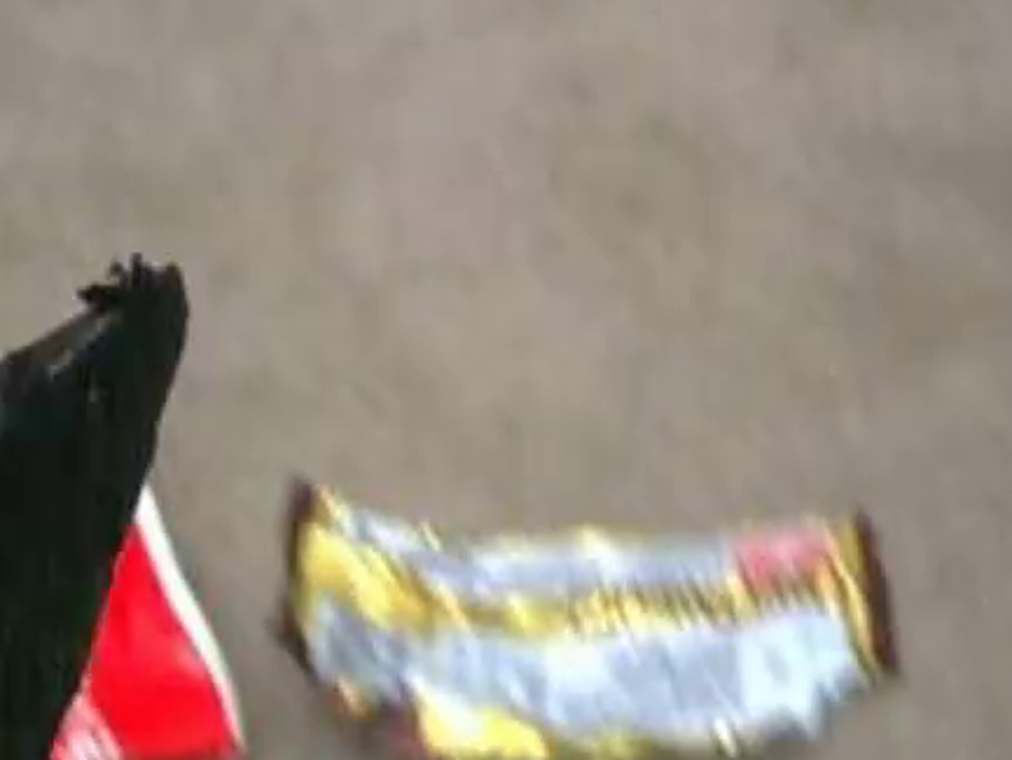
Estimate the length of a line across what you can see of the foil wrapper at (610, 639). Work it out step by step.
Physical span: about 20.4 cm
Endpoints: (281, 621), (897, 655)
Span in the image = sqrt((897 - 281)^2 + (655 - 621)^2) = 617 px
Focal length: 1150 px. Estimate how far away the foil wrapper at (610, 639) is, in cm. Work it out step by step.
Depth = focal length * physical span / span in the image = 1150 * 20.4 / 617 = 38.0 cm
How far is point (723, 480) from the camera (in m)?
0.442
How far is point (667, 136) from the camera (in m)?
0.600
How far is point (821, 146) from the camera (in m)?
0.582
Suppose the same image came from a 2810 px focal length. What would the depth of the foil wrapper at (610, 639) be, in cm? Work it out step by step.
Depth = focal length * physical span / span in the image = 2810 * 20.4 / 617 = 92.9 cm
